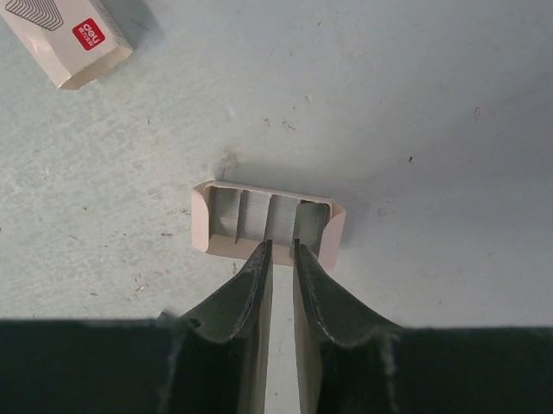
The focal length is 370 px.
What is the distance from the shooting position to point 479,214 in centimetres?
15.8

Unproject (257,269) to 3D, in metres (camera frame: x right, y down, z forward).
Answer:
(-0.006, 0.018, 0.110)

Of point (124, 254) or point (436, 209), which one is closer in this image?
point (436, 209)

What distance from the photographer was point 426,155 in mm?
151

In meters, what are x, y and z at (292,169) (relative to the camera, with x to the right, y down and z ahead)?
(0.007, -0.016, 0.161)

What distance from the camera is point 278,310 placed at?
0.634ft

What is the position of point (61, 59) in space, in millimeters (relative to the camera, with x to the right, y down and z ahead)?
(-76, -52, 133)

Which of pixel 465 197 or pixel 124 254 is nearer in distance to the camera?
pixel 465 197

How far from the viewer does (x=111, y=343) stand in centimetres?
3.3

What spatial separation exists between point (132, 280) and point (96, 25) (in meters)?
0.124

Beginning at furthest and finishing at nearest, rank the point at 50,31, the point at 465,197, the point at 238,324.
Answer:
1. the point at 465,197
2. the point at 50,31
3. the point at 238,324

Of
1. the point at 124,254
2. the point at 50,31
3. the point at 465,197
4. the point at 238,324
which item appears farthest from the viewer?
the point at 124,254

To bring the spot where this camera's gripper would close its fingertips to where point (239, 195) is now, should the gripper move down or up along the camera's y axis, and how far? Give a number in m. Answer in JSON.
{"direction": "up", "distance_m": 0.022}

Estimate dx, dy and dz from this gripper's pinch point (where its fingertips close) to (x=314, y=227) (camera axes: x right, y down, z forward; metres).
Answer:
(0.016, -0.008, 0.022)

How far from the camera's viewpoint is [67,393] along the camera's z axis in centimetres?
3.0

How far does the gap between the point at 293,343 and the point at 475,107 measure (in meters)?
0.144

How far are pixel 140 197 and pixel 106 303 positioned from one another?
7.3 centimetres

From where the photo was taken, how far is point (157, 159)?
169mm

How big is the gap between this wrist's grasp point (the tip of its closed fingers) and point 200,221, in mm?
38

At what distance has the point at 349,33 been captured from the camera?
13.7cm

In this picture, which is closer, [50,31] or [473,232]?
[50,31]

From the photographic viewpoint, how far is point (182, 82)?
15.3 cm

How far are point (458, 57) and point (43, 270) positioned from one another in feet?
0.740

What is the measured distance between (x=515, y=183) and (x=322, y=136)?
0.268 ft

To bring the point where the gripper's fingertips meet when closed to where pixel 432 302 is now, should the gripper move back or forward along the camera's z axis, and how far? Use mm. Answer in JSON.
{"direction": "forward", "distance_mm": 30}

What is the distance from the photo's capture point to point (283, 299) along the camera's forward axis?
0.190 metres

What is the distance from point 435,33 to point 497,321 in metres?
0.137
